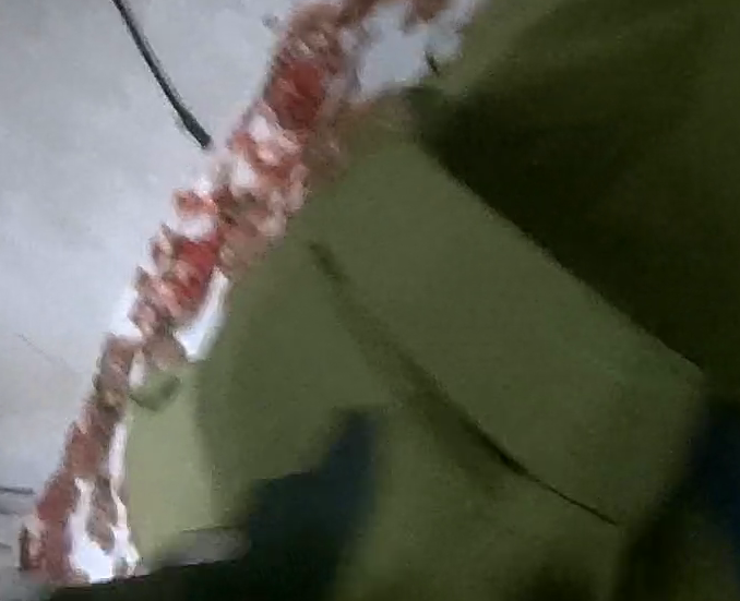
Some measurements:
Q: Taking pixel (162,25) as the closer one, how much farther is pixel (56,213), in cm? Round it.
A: approx. 10 centimeters
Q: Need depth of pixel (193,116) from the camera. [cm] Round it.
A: approx. 68 centimeters
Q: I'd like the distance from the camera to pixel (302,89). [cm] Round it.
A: approx. 58 centimeters
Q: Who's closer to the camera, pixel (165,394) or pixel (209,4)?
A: pixel (165,394)
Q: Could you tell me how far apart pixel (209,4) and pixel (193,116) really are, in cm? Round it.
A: approx. 12 centimeters
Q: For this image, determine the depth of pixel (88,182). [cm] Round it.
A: approx. 71 centimeters
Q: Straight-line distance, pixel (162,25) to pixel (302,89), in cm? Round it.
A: approx. 18 centimeters
